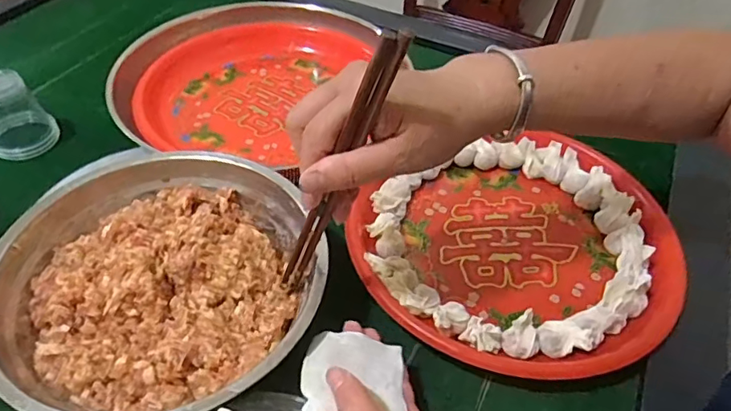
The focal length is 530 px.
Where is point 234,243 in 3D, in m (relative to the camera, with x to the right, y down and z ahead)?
(-0.100, 0.029, 0.402)

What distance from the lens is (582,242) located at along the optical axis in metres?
0.50

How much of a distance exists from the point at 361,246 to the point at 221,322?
135 millimetres

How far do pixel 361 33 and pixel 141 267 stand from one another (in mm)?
432

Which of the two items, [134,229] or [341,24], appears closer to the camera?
[134,229]

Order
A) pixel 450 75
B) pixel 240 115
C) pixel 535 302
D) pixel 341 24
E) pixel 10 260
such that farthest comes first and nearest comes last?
1. pixel 341 24
2. pixel 240 115
3. pixel 535 302
4. pixel 10 260
5. pixel 450 75

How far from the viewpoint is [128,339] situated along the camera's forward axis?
36.2 cm

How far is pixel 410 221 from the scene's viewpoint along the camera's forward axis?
1.665 ft

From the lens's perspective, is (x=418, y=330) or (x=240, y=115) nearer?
(x=418, y=330)

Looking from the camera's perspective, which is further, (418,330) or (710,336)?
(710,336)

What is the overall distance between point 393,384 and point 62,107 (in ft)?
1.64

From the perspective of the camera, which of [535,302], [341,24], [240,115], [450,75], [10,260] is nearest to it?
[450,75]

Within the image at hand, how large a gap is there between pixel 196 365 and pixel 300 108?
186 mm

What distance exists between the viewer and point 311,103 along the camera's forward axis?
0.31 metres

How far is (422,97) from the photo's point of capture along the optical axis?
302mm

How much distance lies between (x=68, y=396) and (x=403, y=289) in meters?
0.24

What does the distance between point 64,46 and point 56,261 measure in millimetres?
440

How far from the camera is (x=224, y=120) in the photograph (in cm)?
59.5

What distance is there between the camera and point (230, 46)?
0.68 metres

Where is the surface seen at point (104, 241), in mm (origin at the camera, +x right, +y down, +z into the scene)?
(-203, 28, 411)

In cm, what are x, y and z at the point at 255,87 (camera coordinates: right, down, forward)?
(-13.4, -14.4, 64.4)

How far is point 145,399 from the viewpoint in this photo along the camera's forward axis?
1.137 ft

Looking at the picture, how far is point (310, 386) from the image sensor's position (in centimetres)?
33.0
